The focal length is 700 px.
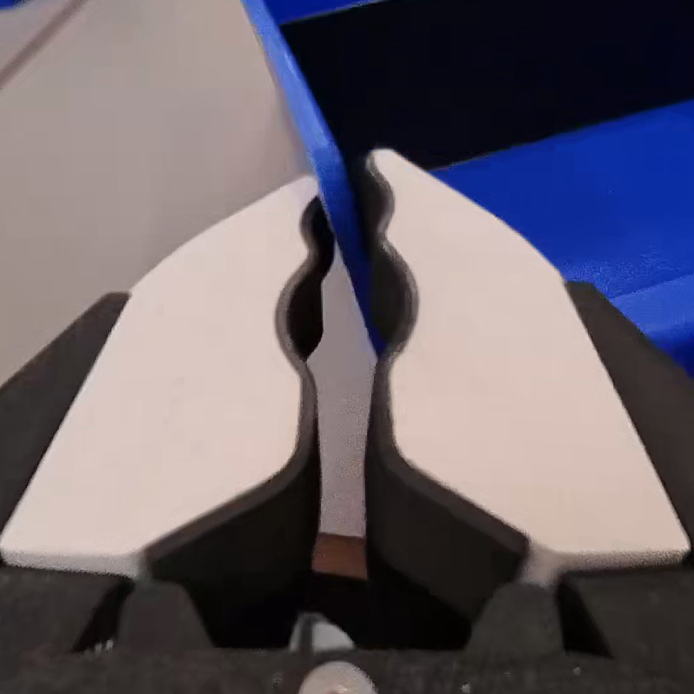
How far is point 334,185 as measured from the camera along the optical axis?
12.1cm

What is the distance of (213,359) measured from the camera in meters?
0.085

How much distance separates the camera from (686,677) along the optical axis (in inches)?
2.35

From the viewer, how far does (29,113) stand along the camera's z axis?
39.9 centimetres

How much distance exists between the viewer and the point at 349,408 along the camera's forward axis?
0.243m

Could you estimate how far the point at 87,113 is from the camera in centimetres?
38.8

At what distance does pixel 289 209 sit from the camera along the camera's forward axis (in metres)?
0.109

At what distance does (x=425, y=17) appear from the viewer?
230mm

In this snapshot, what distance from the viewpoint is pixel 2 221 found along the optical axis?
1.105 feet
